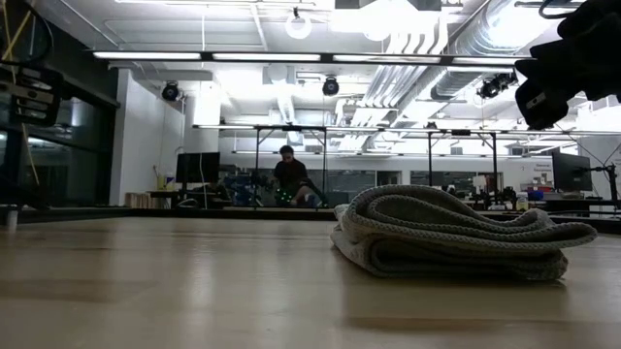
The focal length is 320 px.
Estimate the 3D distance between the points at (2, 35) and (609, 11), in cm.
61.6
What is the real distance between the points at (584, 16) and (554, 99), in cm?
10.1
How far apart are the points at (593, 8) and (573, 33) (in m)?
0.03
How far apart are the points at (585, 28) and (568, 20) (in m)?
0.02
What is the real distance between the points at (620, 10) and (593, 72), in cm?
8.8
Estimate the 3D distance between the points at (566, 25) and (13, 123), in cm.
60.2
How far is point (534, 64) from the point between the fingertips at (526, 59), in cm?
2.1
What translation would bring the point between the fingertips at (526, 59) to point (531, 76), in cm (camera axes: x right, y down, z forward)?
1.2, 1.4, 1.0
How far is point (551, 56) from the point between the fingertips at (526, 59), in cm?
2.2
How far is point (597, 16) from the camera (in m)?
0.35
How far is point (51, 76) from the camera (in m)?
0.30
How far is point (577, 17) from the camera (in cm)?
36.8
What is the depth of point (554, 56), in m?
0.32
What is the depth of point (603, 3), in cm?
34.7
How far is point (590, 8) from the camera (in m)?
0.35
